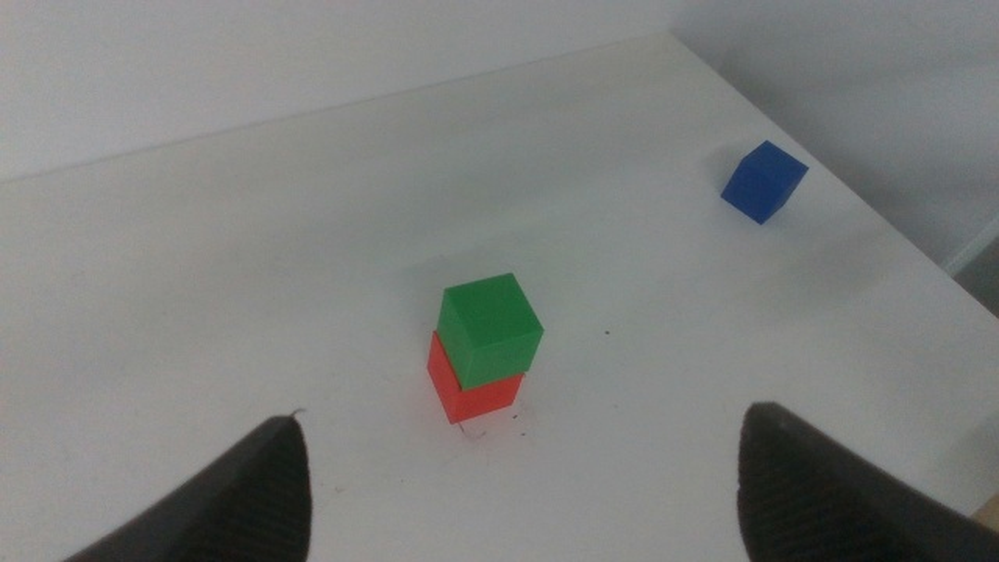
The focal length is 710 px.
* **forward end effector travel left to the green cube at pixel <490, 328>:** 0.307 m.
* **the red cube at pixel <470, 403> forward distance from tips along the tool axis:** 0.334 m.
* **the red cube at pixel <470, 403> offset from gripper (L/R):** Left 0.024 m.
